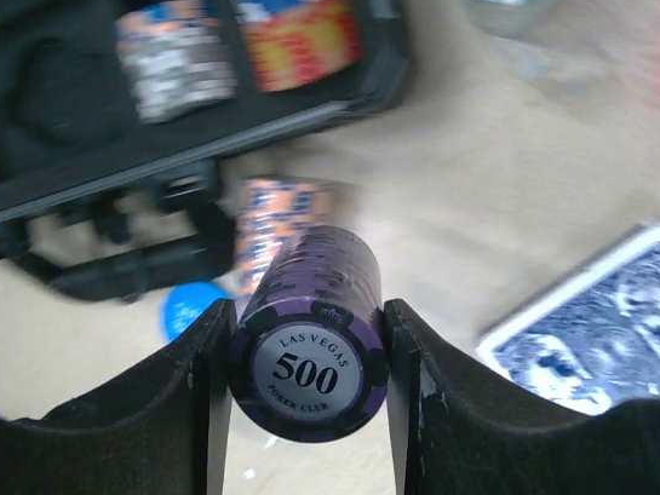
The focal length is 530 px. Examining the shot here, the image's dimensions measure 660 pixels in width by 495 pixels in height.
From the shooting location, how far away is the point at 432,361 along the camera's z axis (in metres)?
0.096

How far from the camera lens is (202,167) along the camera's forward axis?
220 millimetres

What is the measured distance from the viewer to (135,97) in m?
0.220

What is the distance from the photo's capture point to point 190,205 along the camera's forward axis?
0.770 ft

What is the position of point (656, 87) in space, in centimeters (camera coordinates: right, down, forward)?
(12.8, -6.3, 20.9)

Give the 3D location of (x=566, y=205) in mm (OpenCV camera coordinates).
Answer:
(101, -18, 227)

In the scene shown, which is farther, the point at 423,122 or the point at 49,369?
the point at 49,369

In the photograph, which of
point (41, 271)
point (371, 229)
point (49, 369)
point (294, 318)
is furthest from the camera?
point (49, 369)

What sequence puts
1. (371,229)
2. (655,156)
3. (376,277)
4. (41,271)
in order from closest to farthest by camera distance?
(376,277)
(655,156)
(371,229)
(41,271)

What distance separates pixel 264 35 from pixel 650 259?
0.551 feet

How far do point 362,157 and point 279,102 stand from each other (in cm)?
6.1

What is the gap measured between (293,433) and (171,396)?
0.062 m

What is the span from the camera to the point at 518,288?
9.42 inches

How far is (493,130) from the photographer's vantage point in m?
0.230

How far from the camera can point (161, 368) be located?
0.091 metres

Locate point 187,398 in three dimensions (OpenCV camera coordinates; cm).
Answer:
(-2.4, 2.6, 8.8)

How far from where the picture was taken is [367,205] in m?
0.253

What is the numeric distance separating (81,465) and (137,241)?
0.804 ft

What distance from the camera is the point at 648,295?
20.7cm

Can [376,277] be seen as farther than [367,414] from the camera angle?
Yes

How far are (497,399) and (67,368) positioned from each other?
0.327m

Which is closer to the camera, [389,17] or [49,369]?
[389,17]

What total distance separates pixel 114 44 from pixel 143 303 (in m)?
0.146
